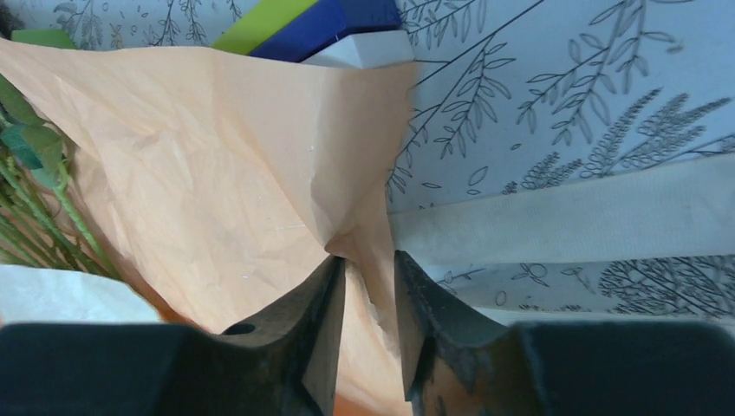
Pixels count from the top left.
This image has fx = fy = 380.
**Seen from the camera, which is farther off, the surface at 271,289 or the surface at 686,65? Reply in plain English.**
The surface at 271,289.

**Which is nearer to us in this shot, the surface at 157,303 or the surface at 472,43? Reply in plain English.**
the surface at 472,43

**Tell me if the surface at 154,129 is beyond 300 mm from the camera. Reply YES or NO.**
NO

